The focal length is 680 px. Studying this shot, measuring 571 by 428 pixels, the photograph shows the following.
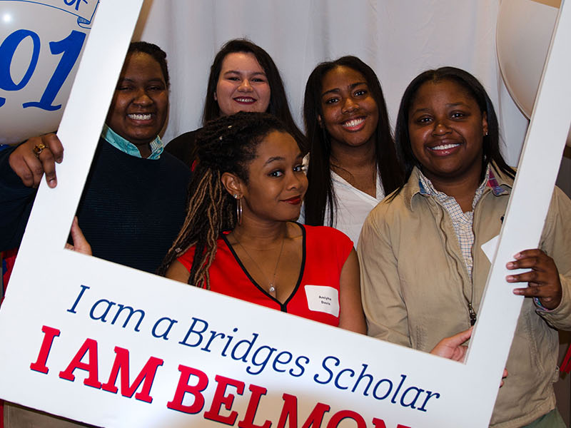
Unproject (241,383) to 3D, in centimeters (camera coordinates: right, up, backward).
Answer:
(-7, -26, -103)

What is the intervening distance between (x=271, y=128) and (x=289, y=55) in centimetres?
79

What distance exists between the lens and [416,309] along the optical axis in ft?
4.49

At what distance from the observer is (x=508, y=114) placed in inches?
87.3

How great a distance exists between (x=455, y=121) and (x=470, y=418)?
0.65 metres

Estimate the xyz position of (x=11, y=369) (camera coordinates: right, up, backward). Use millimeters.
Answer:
(-406, -230, -993)

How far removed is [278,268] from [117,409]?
0.49 m

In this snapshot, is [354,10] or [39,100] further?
[354,10]

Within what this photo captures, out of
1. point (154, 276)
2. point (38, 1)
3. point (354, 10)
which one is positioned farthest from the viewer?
point (354, 10)

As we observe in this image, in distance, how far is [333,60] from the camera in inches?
86.4

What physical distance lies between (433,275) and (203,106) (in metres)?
1.06

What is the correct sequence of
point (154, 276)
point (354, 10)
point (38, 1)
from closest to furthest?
point (154, 276) → point (38, 1) → point (354, 10)

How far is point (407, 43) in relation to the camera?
218 cm

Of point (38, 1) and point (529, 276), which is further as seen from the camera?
point (38, 1)

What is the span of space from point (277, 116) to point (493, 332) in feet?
3.32

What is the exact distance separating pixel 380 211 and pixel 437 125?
0.22 meters

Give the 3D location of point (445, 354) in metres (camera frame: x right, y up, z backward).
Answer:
(0.28, -0.25, -1.20)

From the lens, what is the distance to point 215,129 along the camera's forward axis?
1.53 m

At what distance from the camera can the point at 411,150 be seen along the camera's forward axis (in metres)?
1.54

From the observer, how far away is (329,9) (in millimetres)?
2186

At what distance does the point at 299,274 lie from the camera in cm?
138

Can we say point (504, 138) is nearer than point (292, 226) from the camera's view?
No

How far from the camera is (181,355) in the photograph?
3.32ft
